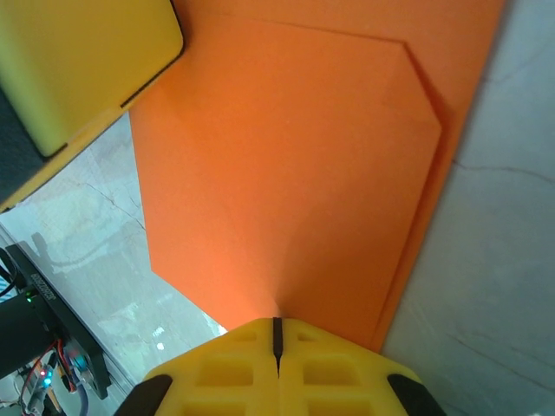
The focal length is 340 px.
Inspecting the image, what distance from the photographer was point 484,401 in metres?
0.062

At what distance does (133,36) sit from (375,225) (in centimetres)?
5.8

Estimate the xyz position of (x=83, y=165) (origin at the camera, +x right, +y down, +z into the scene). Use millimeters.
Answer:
(-85, -19, 152)

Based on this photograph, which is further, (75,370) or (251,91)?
(75,370)

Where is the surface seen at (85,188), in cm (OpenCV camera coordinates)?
(-8.9, -1.0, 16.1)

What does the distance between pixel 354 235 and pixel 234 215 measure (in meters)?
0.035

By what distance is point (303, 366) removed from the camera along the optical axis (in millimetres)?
67

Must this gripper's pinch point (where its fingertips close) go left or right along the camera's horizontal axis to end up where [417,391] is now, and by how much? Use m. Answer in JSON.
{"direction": "right", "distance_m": 0.023}

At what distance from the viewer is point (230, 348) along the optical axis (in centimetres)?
7.2

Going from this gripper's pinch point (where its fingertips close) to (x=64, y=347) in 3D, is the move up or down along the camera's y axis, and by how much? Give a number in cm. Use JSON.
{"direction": "down", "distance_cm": 9.6}

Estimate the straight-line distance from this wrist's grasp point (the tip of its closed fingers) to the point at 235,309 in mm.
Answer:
21

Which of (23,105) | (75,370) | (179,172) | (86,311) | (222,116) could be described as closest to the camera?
(23,105)

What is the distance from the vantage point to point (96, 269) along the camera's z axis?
0.646 feet

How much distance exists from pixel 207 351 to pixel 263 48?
2.45 inches

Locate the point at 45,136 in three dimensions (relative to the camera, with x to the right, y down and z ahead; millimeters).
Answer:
(-37, -12, 55)

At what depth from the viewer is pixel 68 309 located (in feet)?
0.978

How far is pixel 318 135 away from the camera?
6.5 centimetres

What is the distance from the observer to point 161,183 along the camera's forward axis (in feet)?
0.363

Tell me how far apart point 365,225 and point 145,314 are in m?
0.141

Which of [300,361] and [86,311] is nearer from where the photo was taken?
[300,361]

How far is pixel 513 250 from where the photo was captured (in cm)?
5.0

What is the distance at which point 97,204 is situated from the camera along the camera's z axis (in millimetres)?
157

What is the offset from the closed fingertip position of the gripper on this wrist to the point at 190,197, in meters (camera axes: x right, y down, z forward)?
(-0.026, -0.039, 0.009)

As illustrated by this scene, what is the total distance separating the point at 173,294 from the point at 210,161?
7.1 cm

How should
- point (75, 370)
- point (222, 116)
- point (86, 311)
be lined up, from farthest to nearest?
point (75, 370) > point (86, 311) > point (222, 116)

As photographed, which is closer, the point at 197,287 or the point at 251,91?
the point at 251,91

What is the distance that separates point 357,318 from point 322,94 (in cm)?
4.8
